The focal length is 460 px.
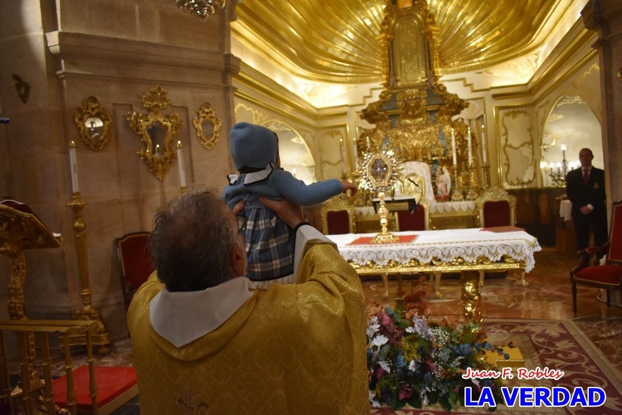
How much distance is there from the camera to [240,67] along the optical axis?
6262 millimetres

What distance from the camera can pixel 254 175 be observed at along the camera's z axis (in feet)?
5.71

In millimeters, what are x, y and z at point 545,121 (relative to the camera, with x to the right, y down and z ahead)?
(4634, -1695, 9031)

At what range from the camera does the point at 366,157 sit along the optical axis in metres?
4.07

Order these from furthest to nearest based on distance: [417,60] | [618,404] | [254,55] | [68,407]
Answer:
[417,60] > [254,55] > [618,404] > [68,407]

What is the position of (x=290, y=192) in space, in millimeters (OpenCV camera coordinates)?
(-76, -55, 1687)

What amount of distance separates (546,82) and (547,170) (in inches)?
81.5

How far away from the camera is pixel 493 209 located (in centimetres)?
629

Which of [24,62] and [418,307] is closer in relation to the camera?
[418,307]

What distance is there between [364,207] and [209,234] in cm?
661

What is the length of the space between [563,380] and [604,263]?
2.49 metres

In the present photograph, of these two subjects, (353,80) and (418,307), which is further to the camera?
(353,80)

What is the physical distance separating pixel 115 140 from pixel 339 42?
7386mm

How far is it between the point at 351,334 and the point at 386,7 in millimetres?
9951

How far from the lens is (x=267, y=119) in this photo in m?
7.89

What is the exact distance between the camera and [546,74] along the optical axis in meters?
8.31

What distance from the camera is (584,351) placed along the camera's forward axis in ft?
11.4

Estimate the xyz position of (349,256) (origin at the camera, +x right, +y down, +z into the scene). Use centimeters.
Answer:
(32, 40, 379)

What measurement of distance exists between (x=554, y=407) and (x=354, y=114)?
30.3 feet

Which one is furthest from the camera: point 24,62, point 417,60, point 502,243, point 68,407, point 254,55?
point 417,60

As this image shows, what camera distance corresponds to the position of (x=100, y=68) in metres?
4.59

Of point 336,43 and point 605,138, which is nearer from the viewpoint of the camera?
point 605,138

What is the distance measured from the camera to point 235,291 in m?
1.18
